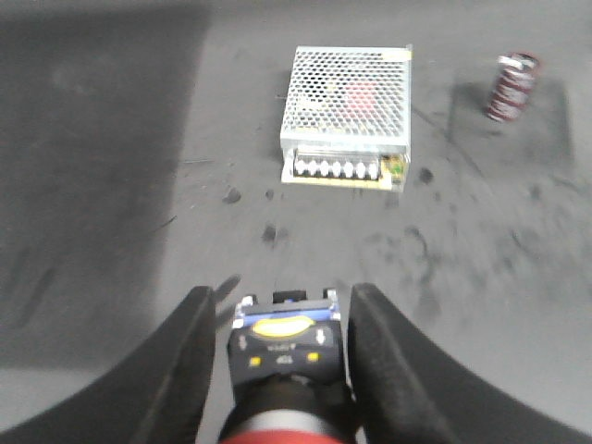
Along the camera's viewing axis, the spot at pixel (71, 50) is 0.511 m out.
Along the camera's viewing axis, the spot at pixel (313, 17) is 0.505 m out.
Seen from the camera, the spot at pixel (388, 234) lies at a depth of 0.342 m.
Of the spot at pixel (363, 424) and the spot at pixel (340, 243), the more remote from the camera is the spot at pixel (340, 243).
